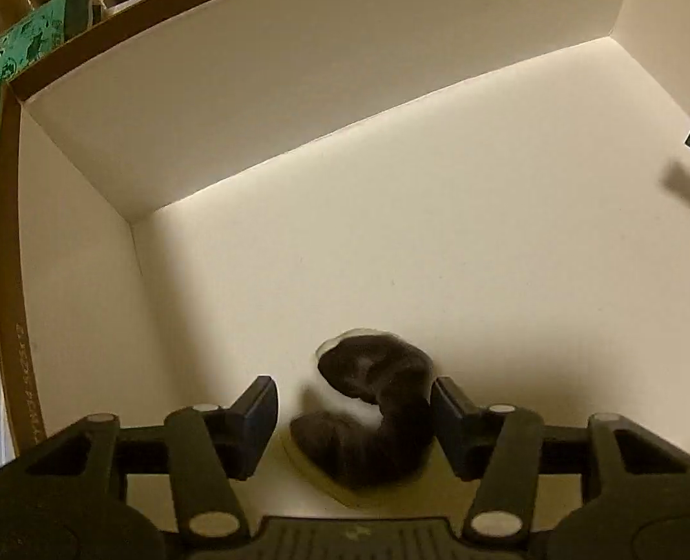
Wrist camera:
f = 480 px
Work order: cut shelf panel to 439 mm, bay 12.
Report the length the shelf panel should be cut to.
The shelf panel should be cut to 439 mm.

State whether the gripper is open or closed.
The gripper is open.

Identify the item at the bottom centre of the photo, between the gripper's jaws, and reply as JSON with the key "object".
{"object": "dark, curved, soft-looking item with a pale edge"}

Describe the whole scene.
The camera looks down into a white-walled box with brown edges. A dark, curved item with a pale edge rests on the white floor near the black gripper. Part of something green shows outside the box at the top left.

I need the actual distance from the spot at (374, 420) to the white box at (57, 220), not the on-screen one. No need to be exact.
My estimate is 14 centimetres.

